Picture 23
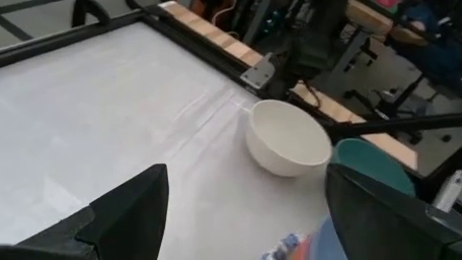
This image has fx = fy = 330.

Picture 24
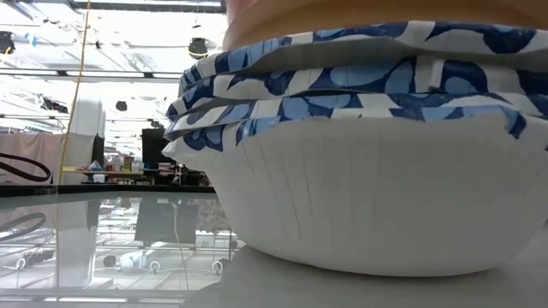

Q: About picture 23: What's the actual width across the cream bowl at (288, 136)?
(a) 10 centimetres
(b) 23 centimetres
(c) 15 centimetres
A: c
